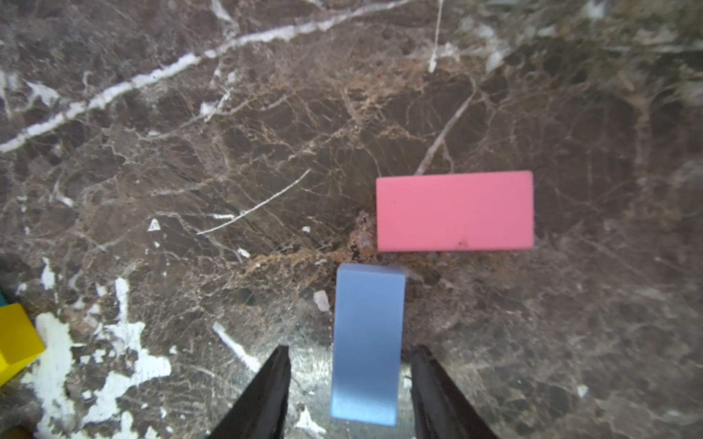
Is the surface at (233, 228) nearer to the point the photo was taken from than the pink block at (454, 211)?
No.
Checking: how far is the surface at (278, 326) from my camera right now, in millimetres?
124
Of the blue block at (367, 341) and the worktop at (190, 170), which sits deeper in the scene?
worktop
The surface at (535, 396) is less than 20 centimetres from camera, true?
Yes.
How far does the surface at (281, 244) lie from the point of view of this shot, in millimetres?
123
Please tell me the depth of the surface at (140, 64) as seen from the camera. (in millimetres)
128
